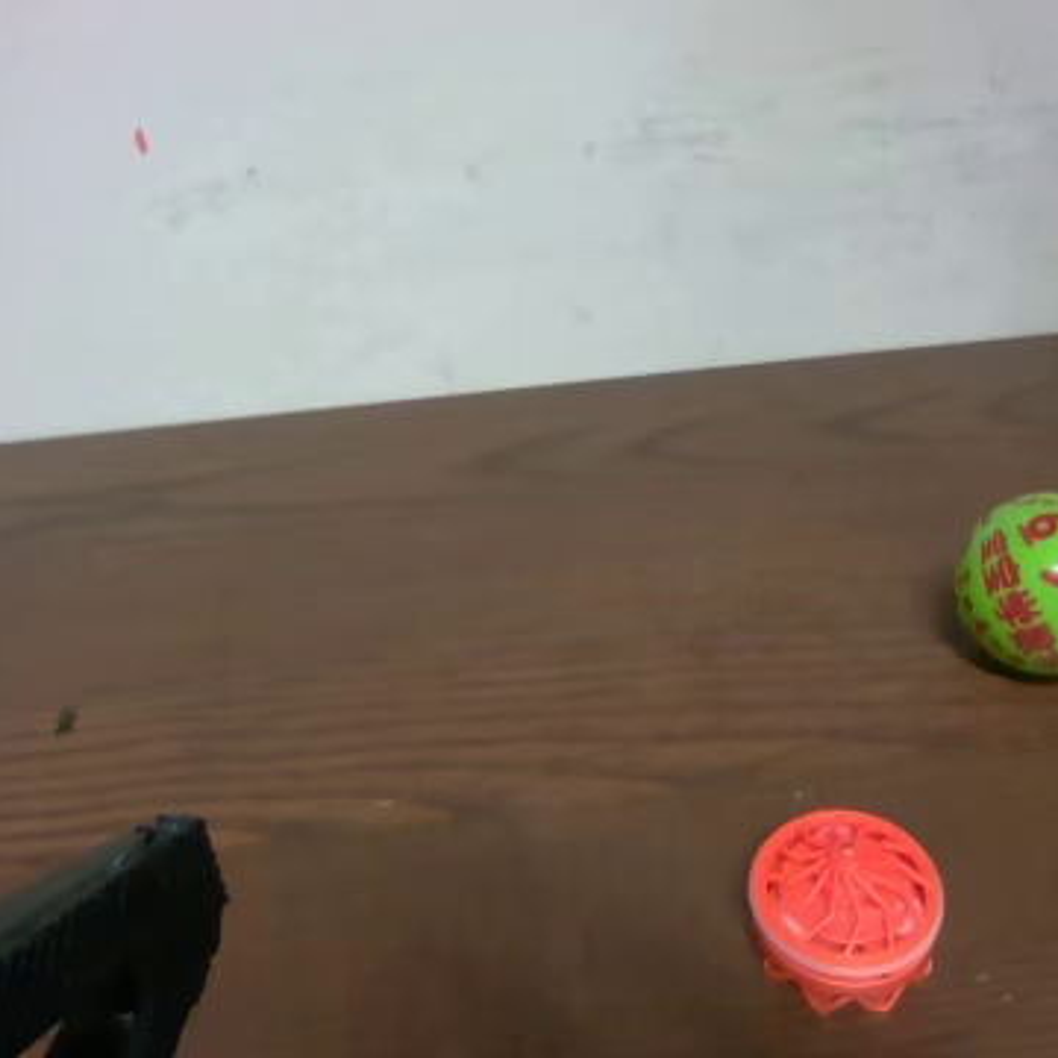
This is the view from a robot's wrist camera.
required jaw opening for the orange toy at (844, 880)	2.0 in
